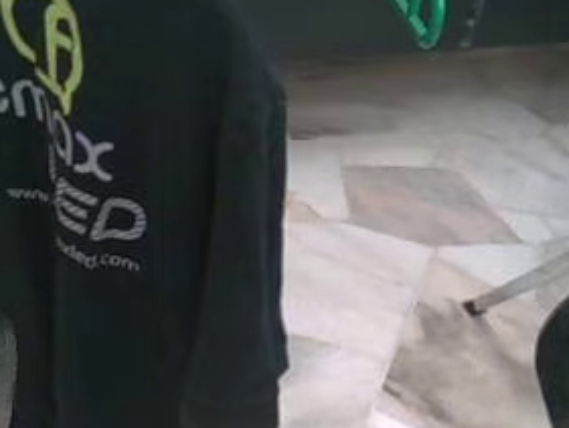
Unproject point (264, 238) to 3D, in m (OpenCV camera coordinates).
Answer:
(-0.010, 0.013, 0.399)

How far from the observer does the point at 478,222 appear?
56.47 inches

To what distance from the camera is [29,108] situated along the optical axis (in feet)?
1.52

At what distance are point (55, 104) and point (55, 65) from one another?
0.91 inches

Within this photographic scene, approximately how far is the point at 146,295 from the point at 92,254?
1.60 inches

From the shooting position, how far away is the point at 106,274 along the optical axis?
48.5 cm

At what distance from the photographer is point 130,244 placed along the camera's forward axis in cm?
46.4

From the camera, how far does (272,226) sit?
1.321 ft

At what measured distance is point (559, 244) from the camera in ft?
4.62

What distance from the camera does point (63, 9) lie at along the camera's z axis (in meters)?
0.40

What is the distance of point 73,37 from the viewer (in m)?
0.41

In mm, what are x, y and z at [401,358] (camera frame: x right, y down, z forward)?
(164, 203, 1139)

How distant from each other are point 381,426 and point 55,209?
65.4cm

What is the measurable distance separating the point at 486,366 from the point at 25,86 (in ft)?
2.82

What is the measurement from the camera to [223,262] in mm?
403

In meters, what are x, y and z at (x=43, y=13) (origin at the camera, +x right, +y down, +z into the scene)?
(-0.120, -0.099, 0.410)
